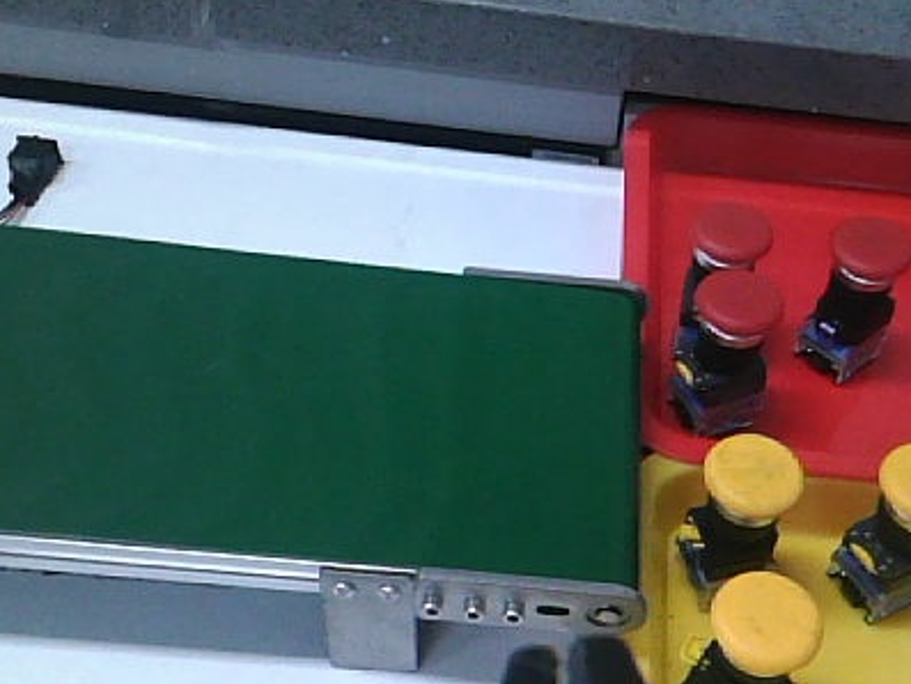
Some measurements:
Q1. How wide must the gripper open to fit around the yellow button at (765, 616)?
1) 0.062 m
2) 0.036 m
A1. 2

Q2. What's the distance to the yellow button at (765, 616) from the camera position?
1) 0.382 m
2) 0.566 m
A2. 1

